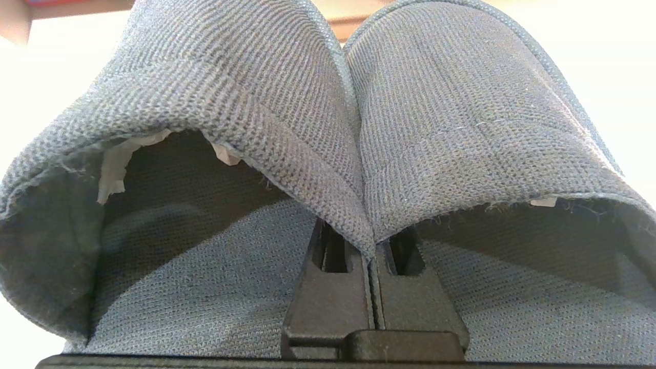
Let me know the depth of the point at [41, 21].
680 mm
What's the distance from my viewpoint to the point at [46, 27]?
677 mm
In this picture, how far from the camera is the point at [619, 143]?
677 mm
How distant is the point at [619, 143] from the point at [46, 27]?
1208 mm
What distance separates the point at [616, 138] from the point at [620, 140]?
14 mm
